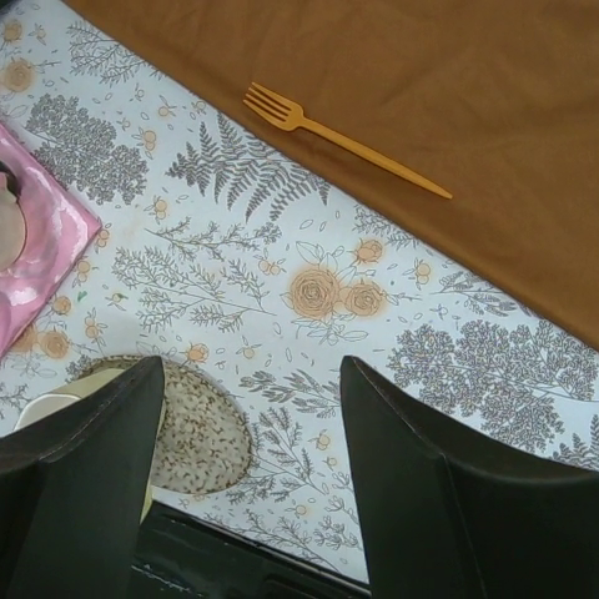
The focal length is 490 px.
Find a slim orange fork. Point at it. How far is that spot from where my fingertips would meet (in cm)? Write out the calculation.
Where the fingertips would meet: at (250, 368), depth ≈ 14.9 cm
Slim orange fork: at (342, 140), depth ≈ 38.4 cm
Ahead = object depth - fingertip depth = 38.4 - 14.9 = 23.5 cm
Right of the fingertips ≈ 7.0 cm
Down from the fingertips ≈ -14.8 cm
Total distance = √(ahead² + right² + down²) = √(23.5² + 7.0² + (-14.8)²) = 28.6 cm
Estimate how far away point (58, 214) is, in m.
0.430
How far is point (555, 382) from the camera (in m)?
0.379
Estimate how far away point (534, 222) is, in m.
0.365
